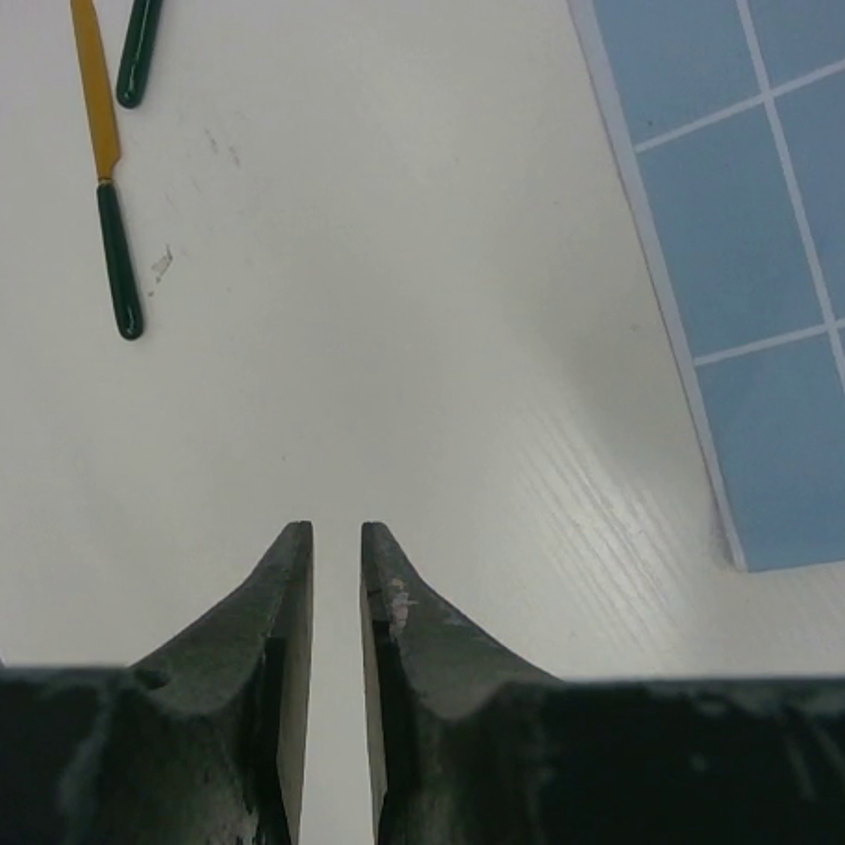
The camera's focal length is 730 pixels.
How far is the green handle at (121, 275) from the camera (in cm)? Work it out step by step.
Real size ≈ 8.4 cm
Edges: (105, 180), (132, 337)
Apparent size = √((132 - 105)² + (337 - 180)²) = 159 px
Distance from the camera = focal length × real size / apparent size = 730 × 8.4 / 159 = 38.6 cm
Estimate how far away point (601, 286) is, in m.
0.278
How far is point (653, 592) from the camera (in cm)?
28.3
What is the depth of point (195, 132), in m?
0.355
